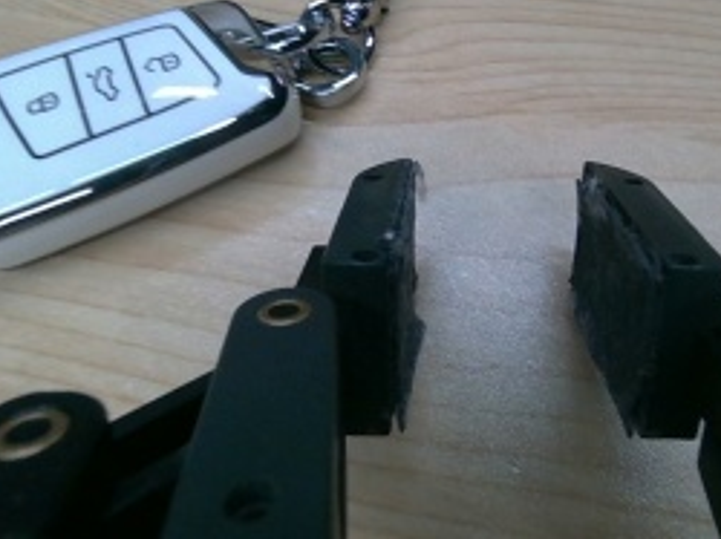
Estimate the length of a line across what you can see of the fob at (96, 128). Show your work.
Actual span ≈ 3.7 cm
Endpoints: (67, 40), (128, 221)
Span in the image = √((128 - 67)² + (221 - 40)²) = 191 px
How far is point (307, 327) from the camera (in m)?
0.066
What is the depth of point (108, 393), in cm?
10.3
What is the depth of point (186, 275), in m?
0.114
